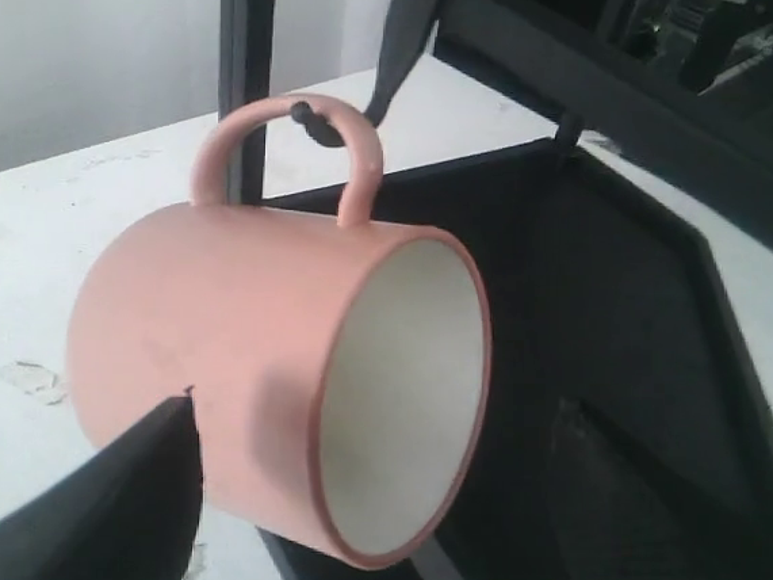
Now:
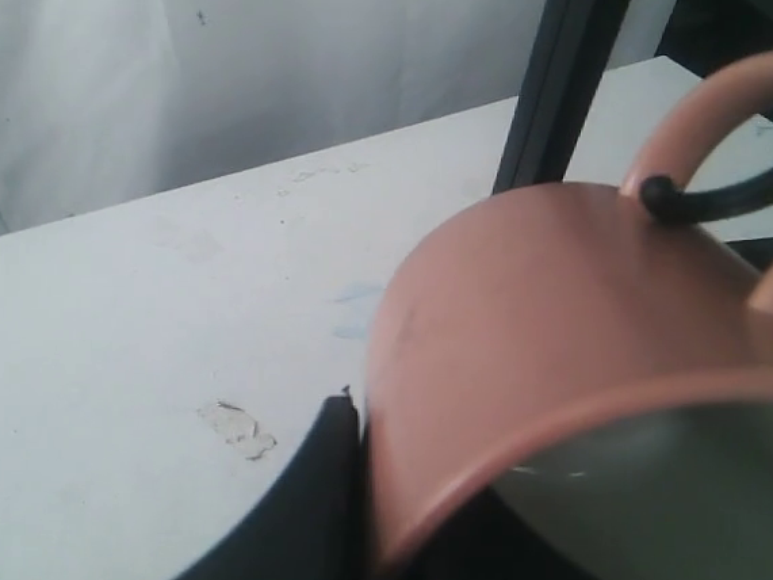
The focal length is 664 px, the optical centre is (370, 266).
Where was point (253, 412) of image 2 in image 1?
[52, 367]
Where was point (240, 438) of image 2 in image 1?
[39, 389]
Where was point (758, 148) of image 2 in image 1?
[498, 117]
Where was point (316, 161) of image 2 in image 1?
[106, 151]
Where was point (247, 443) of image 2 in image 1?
[46, 392]
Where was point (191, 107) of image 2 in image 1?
out of view
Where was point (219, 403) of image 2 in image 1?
[17, 362]
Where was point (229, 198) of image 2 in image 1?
[17, 188]
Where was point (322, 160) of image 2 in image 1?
[113, 149]
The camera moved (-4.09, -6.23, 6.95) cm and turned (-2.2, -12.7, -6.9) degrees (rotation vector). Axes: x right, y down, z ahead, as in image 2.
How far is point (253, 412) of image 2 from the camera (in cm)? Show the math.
Same point in image 1: (52, 367)
Lens distortion: small
Corrected for the turn = (52, 367) rotated by (2.2, 12.7, 6.9) degrees = (211, 307)
Disparity in y = 307 − 412 = -105 px
Pixels from centre = 307 − 266 = 41 px
Depth = (focal length × move down − pixels from centre × move ahead) / disparity = (664 × (-6.23) − 41 × 6.95) / (-105) = (-4136.72 − 284.95) / (-105) = -4421.67 / (-105) = 42.1 cm
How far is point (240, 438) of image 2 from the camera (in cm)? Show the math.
Same point in image 1: (39, 389)
Lens distortion: small
Corrected for the turn = (39, 389) rotated by (2.2, 12.7, 6.9) degrees = (198, 325)
Disparity in y = 325 − 438 = -113 px
Pixels from centre = 325 − 266 = 59 px
Depth = (focal length × move down − pixels from centre × move ahead) / disparity = (664 × (-6.23) − 59 × 6.95) / (-113) = (-4136.72 − 410.05) / (-113) = -4546.77 / (-113) = 40.2 cm
